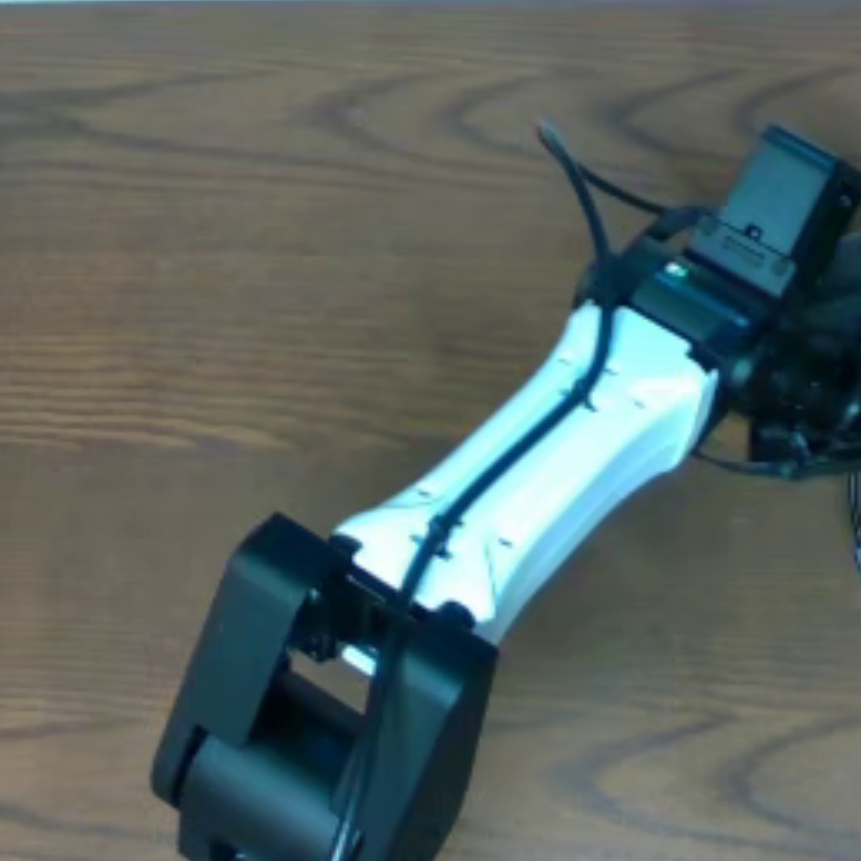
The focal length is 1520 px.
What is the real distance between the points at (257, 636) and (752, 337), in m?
0.245
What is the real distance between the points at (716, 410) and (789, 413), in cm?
10.7
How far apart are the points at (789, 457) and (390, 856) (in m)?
0.361
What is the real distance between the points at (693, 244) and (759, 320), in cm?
7.5
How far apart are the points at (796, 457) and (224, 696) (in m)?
0.365
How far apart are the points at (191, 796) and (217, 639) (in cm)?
6.1
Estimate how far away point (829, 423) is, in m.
0.748
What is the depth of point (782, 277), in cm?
66.8
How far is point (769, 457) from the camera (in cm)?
79.2
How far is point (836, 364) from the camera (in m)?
0.735
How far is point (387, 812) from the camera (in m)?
0.489
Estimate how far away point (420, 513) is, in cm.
51.9
